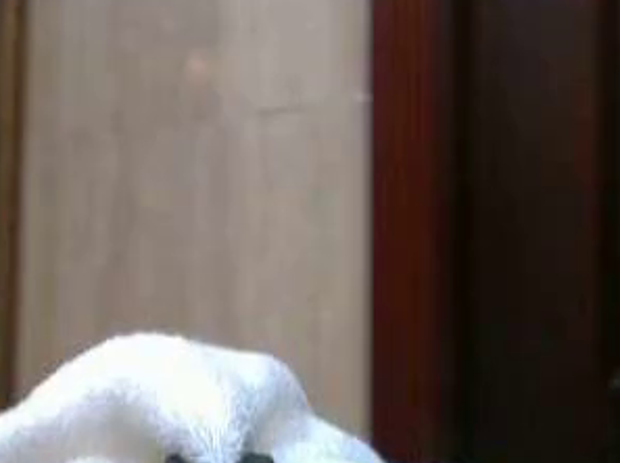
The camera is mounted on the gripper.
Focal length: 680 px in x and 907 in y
What's the camera's distance to the surface at (591, 215)?
70.9 cm
Looking at this photo, what's the depth of the surface at (606, 11)?
71.9 cm
Estimate the distance between the camera and the surface at (222, 159).
74.6 cm
Tell me if the surface at (612, 192) is nearer to the camera than 30 cm. Yes or no?
no
Tell me how far into the scene the surface at (585, 69) sits, measured from the camera.
72.0 cm
What's the depth to the surface at (468, 205)?
73.6 cm
